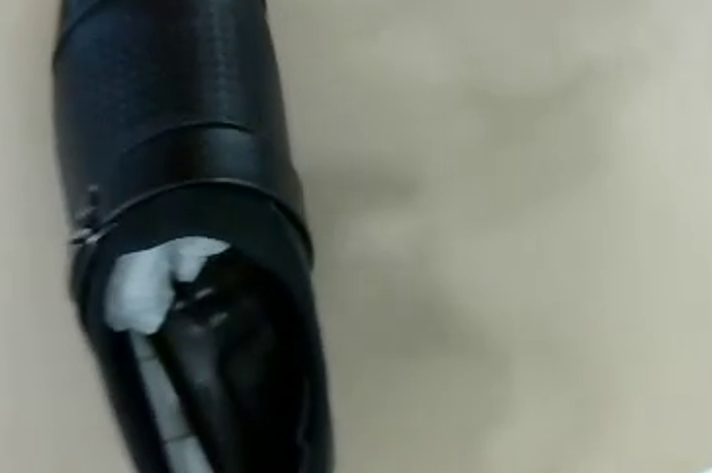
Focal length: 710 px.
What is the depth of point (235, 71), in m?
0.23
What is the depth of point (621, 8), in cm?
30.1
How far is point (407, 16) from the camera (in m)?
0.29
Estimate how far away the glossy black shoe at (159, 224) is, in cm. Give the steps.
Actual span ≈ 7.3 cm
Edges: (72, 235), (302, 208)
Span in the image = √((302 - 72)² + (235 - 208)²) = 232 px
Depth = focal length · actual span / span in the image = 710 · 7.3 / 232 = 22.3 cm
